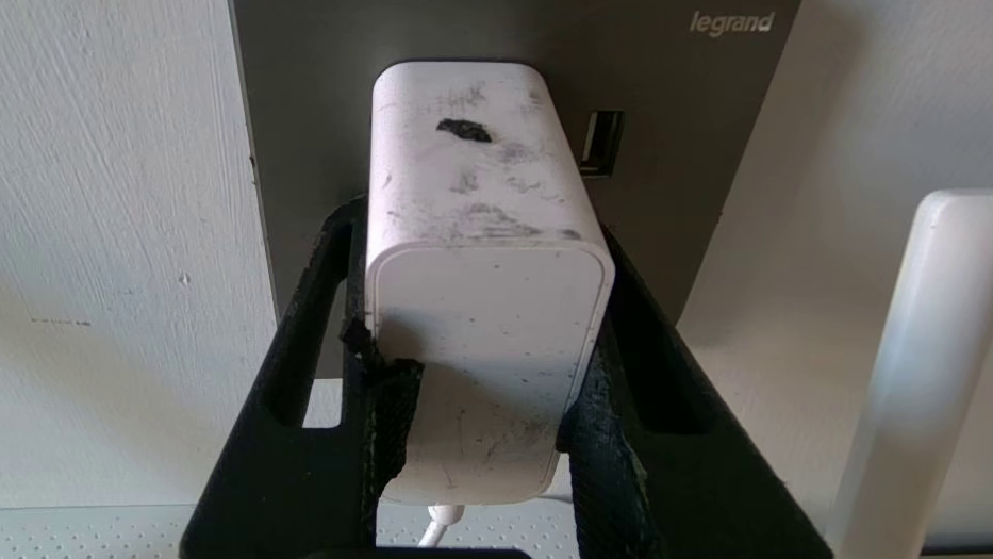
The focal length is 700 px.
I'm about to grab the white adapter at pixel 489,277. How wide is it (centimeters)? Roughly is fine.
Around 3 centimeters, I'd say.
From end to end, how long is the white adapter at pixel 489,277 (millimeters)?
I'd guess 72 millimeters.
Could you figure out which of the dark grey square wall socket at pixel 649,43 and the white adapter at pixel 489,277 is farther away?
The dark grey square wall socket, it's more distant.
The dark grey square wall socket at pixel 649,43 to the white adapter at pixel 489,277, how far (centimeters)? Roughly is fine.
Roughly 5 centimeters.
